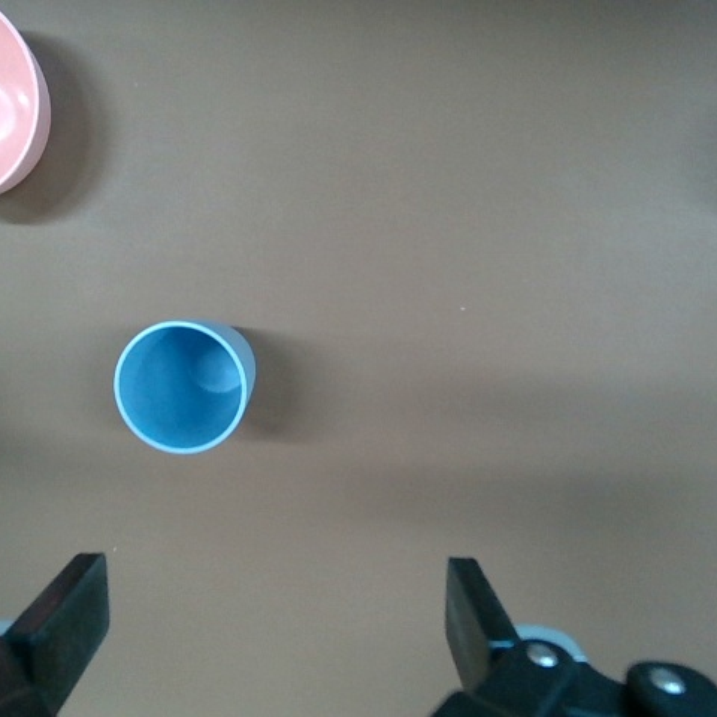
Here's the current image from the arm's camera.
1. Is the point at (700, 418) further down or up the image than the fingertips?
up
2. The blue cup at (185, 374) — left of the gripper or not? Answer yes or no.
yes
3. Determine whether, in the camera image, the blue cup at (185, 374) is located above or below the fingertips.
above
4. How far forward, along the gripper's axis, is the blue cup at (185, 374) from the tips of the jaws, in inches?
10.9 in
